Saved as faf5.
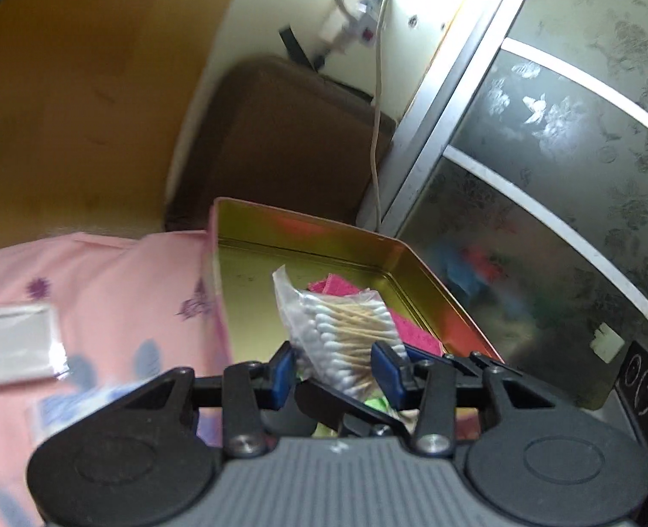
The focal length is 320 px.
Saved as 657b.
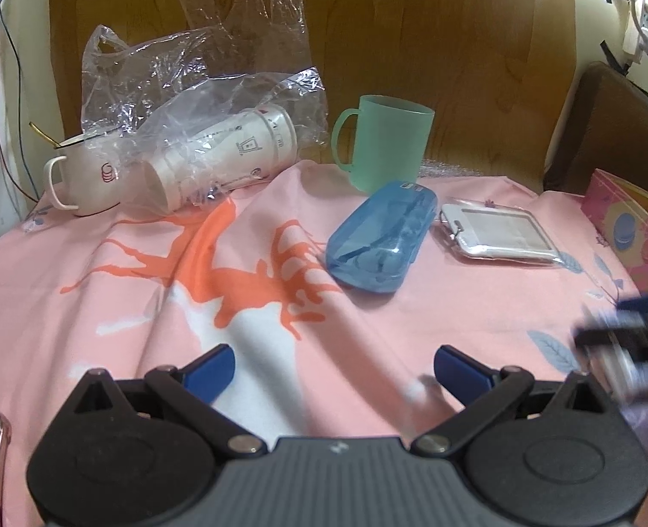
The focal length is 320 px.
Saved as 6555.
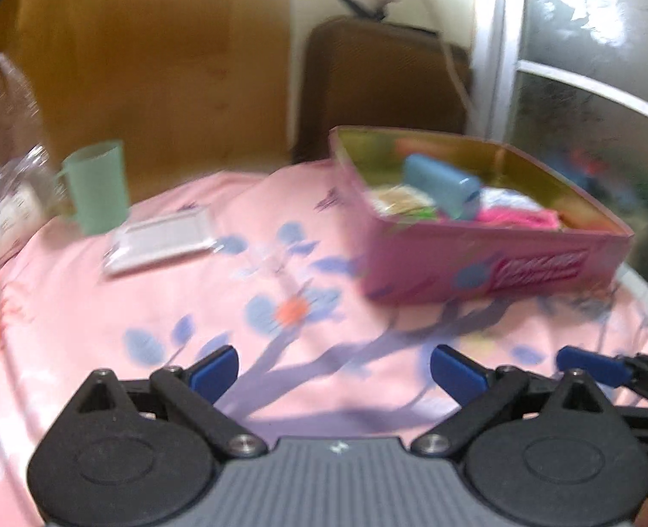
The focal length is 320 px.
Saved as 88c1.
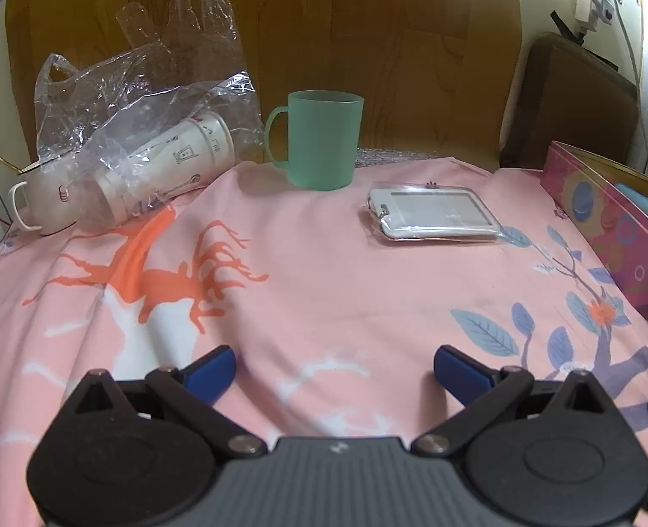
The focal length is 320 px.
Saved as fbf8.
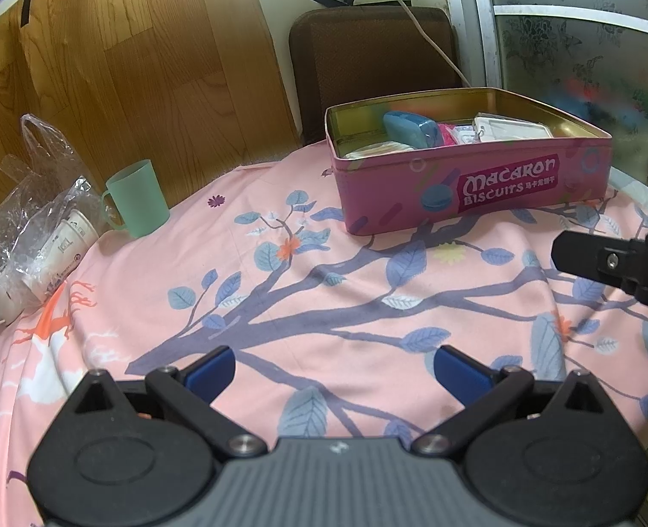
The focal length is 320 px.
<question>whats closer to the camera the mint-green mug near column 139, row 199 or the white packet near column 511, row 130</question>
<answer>The white packet</answer>
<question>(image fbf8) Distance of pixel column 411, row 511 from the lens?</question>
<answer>Approx. 3.9 centimetres</answer>
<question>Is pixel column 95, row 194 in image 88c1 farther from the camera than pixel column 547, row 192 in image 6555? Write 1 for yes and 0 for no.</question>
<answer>0</answer>
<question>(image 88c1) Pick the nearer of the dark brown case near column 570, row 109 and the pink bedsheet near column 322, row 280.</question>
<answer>The pink bedsheet</answer>
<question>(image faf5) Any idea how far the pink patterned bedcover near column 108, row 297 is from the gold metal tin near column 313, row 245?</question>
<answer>Approx. 28.9 centimetres</answer>
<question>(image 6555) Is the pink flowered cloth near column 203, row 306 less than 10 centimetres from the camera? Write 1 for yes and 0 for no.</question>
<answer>0</answer>
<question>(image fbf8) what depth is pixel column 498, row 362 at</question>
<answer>Approx. 15.3 centimetres</answer>
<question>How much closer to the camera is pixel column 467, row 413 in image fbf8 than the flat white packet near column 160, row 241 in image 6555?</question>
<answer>20.8 centimetres</answer>
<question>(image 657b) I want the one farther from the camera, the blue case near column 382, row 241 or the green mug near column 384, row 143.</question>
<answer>The green mug</answer>
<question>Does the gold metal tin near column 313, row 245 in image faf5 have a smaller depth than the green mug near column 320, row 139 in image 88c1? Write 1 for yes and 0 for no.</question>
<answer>0</answer>
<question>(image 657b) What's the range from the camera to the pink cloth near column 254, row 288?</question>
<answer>Approx. 18.9 centimetres</answer>
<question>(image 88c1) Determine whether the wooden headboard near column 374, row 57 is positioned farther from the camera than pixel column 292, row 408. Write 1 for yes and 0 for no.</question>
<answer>1</answer>
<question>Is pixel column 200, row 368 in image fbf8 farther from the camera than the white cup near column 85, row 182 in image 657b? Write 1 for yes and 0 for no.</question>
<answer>0</answer>
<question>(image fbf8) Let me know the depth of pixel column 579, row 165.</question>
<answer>Approx. 22.3 centimetres</answer>
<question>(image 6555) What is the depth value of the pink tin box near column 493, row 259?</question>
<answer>Approx. 20.8 centimetres</answer>
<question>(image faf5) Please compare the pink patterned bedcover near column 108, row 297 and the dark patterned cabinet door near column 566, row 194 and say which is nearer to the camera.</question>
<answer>The pink patterned bedcover</answer>
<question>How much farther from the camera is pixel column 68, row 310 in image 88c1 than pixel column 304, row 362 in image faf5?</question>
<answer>3.5 centimetres</answer>
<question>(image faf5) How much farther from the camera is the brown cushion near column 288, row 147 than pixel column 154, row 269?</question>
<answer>Approx. 13.0 centimetres</answer>
